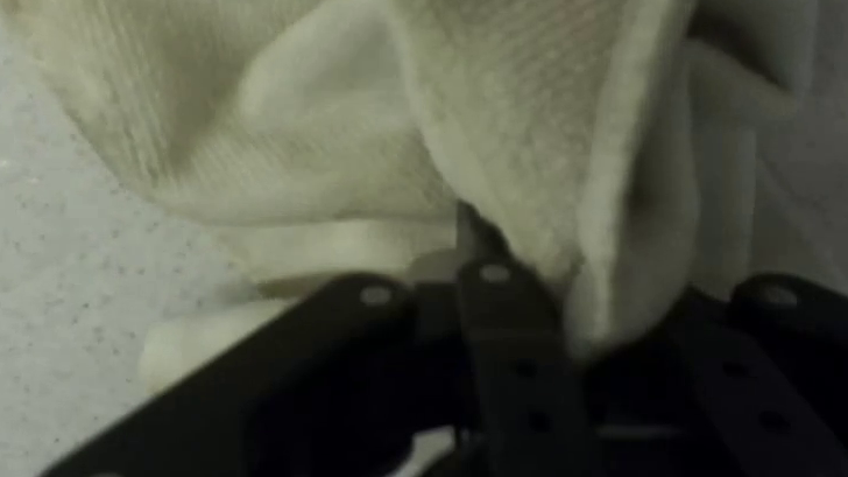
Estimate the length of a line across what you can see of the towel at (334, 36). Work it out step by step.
Real size ~ 16.3 cm
Endpoints: (32, 58), (814, 3)
Size in the image = sqrt((814 - 32)**2 + (58 - 3)**2) = 784 px
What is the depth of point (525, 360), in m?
0.099
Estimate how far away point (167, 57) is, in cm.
18.4
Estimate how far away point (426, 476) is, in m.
0.091
